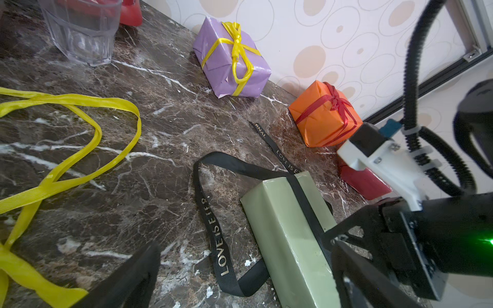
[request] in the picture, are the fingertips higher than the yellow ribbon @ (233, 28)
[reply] no
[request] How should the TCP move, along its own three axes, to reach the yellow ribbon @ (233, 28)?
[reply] 2.3 cm to the left / 14.8 cm up / 39.6 cm forward
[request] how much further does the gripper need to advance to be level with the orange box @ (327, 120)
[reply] 37.1 cm
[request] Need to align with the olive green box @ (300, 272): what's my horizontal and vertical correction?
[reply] 6.9 cm to the right / 12.9 cm down
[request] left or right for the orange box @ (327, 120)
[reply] right
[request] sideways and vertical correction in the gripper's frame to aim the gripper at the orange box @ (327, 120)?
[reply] 21.6 cm to the right / 4.0 cm down
